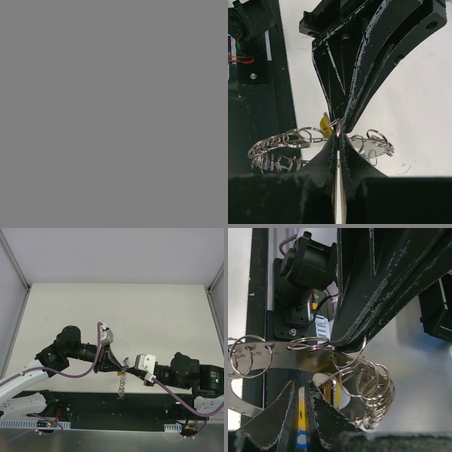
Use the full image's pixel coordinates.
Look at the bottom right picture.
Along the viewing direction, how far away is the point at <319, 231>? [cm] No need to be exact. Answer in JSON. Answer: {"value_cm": 40}
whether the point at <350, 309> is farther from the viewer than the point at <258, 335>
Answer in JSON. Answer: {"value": false}
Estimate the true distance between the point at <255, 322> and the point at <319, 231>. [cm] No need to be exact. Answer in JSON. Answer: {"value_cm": 19}
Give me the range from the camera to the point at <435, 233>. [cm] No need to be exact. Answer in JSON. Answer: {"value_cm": 12}
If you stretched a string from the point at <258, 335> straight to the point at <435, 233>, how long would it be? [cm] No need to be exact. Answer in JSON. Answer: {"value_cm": 38}
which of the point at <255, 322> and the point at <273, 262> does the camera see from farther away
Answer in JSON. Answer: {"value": "point at <273, 262>"}
